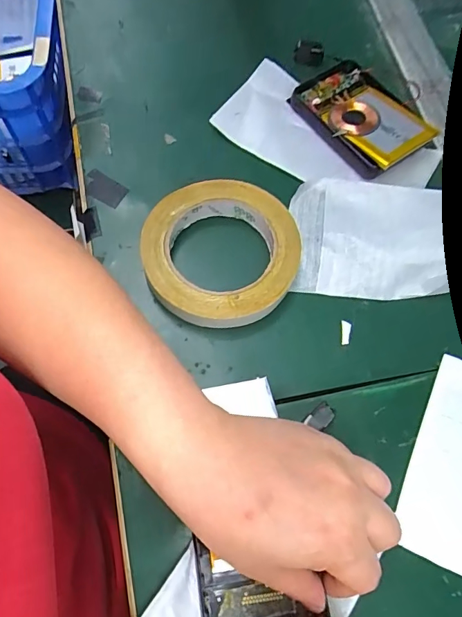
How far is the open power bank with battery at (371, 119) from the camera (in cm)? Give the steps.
Endpoints: (319, 73), (404, 159)
True size ≈ 10.2 cm
Size in pixels = √((404 - 319)² + (159 - 73)²) = 121 px
Focal length ≈ 440 px
Depth = focal length · true size / size in pixels = 440 · 10.2 / 121 = 37.1 cm
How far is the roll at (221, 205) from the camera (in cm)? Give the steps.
Endpoints: (139, 249), (301, 249)
True size ≈ 12.1 cm
Size in pixels = 301 - 139 = 162 px
Depth = focal length · true size / size in pixels = 440 · 12.1 / 162 = 32.9 cm
